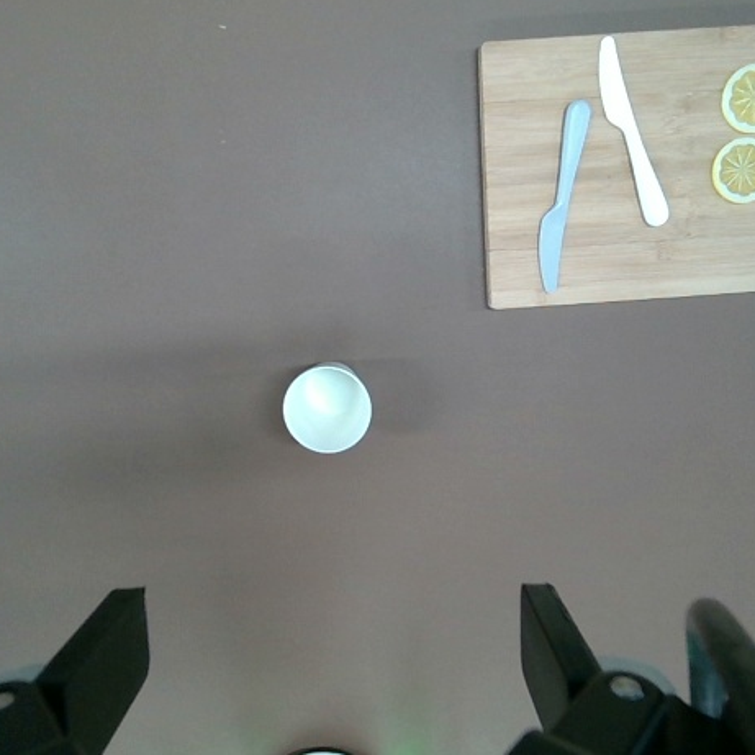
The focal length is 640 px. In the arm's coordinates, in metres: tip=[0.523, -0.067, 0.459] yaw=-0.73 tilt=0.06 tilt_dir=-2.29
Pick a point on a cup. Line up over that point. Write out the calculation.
Cup: at (326, 402)
Spot straight below the gripper: (359, 342)
Error right in the image ≈ -0.032 m
Error up in the image ≈ -0.054 m
Image right, in the arm's axes = (cos(yaw), sin(yaw)) = (cos(-0.73), sin(-0.73)) = (0.745, -0.667)
Image up, in the arm's axes = (-sin(yaw), cos(yaw)) = (0.667, 0.745)
Move = error right × image right + error up × image up = -0.032 × (0.745, -0.667) + (-0.054) × (0.667, 0.745) = (-0.060, -0.019) m
Goal = tip + move = (0.523, -0.067) + (-0.060, -0.019) = (0.463, -0.086) m
Length of the move = √((-0.060)² + (-0.019)²) = 0.063 m
Lined up before the move (within 0.02 m)? 0.063 ≥ 0.02, so no
